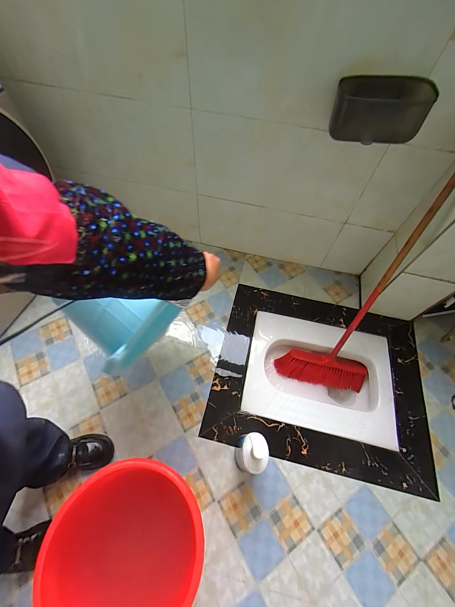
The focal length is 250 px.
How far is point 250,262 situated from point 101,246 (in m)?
1.009

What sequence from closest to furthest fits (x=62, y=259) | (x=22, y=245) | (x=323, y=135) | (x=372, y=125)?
(x=22, y=245) < (x=62, y=259) < (x=372, y=125) < (x=323, y=135)

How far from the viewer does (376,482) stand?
2.614 ft

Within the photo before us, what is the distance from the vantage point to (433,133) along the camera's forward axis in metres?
0.667

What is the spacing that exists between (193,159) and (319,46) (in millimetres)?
469

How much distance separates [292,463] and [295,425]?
0.113 m

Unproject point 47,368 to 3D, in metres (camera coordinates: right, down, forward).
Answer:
(-0.660, 0.240, 0.927)

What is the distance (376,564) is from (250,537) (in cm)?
35.1

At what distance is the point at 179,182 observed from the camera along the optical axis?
1002 millimetres

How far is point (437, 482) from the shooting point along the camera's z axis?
807mm

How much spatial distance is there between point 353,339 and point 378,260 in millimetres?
352

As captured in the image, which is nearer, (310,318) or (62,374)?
(62,374)

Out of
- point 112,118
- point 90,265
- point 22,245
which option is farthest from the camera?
point 112,118

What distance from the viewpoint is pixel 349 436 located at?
858 millimetres

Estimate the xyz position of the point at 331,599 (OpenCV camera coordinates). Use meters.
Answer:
(0.273, 0.777, 0.663)

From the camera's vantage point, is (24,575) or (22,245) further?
(24,575)

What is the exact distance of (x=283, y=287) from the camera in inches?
45.37

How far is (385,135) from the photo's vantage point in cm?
61.2

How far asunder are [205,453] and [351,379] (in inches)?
25.38

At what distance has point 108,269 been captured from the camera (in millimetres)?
260

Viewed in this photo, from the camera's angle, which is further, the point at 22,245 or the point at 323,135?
the point at 323,135

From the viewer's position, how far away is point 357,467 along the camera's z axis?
2.670ft

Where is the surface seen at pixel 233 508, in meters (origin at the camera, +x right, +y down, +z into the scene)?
(0.019, 0.606, 0.747)
